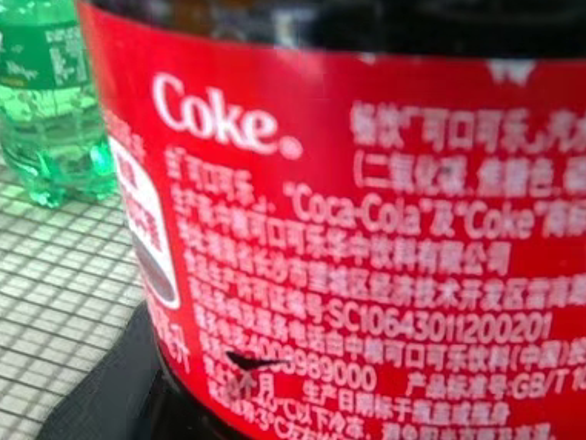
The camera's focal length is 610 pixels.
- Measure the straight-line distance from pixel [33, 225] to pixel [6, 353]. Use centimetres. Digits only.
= 8.6
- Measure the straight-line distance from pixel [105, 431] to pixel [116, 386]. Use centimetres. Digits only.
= 0.5
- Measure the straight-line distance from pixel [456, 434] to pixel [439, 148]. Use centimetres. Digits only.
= 2.6
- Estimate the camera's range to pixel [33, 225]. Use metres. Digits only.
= 0.326
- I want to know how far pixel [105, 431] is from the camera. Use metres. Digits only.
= 0.063
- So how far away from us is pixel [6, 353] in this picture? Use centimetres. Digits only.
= 25.9
